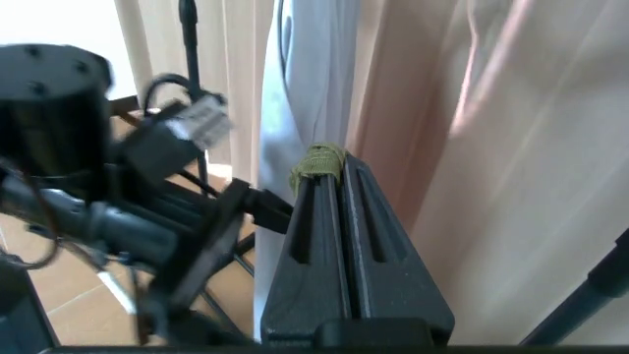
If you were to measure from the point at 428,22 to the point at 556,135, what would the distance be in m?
0.25

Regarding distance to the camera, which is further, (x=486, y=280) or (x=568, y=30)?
(x=486, y=280)

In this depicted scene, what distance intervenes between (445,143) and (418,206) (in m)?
0.16

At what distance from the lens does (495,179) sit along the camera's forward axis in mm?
540

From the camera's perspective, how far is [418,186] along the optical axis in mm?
645

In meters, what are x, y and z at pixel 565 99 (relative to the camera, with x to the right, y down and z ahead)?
(0.347, -0.107, 0.429)

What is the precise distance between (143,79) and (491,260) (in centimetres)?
126.0

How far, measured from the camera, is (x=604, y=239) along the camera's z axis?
47.1 centimetres

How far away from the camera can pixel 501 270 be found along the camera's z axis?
607 mm

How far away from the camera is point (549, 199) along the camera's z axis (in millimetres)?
497

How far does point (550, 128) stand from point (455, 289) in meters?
0.41

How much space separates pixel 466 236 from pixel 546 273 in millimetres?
142

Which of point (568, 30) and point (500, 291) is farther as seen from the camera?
point (500, 291)

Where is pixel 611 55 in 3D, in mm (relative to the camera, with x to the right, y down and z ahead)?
(363, -148, 379)

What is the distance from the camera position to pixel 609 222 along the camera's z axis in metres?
0.46

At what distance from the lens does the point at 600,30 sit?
14.77 inches

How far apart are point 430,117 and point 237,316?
737mm

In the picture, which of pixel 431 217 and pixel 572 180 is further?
pixel 431 217

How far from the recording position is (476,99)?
501 mm

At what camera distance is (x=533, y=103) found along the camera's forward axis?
1.491 feet

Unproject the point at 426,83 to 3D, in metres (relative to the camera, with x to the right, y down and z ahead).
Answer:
(0.194, -0.161, 0.538)
